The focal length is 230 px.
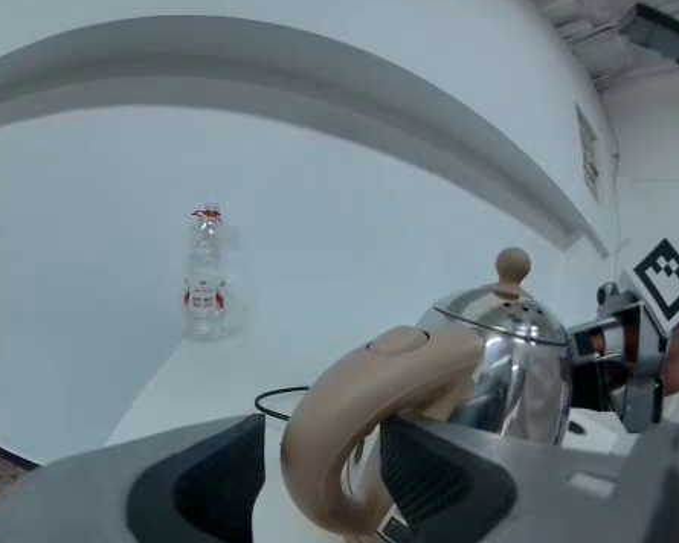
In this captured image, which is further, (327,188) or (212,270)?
(327,188)

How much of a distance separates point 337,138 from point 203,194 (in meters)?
0.364

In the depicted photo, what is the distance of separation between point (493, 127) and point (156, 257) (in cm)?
96.0

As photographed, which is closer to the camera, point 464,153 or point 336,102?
point 336,102

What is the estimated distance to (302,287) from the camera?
580 millimetres

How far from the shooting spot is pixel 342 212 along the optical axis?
60.2 centimetres

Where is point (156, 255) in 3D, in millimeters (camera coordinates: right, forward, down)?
(-423, 452, -51)

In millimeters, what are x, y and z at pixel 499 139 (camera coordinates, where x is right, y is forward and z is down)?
(499, 615, -430)

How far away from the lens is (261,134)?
51.8 centimetres

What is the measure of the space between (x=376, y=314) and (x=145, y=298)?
0.613 m

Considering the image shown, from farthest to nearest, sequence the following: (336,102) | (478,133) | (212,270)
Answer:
(478,133) > (336,102) > (212,270)

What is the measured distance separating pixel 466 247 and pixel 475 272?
0.105m

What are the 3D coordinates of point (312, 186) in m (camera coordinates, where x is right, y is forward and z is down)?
(-0.067, 0.571, -0.214)

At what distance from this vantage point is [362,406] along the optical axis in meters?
0.071

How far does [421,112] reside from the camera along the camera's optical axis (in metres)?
0.611

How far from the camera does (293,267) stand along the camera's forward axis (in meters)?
0.569

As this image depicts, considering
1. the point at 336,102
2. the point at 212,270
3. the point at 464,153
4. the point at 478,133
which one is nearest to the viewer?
the point at 212,270

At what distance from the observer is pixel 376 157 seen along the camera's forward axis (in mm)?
623

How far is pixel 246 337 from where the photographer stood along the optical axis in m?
0.509

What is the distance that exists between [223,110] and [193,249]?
34.9 cm

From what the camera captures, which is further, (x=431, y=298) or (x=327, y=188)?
(x=431, y=298)

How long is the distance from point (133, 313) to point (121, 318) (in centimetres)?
3.9

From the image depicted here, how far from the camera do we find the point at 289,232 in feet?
1.835
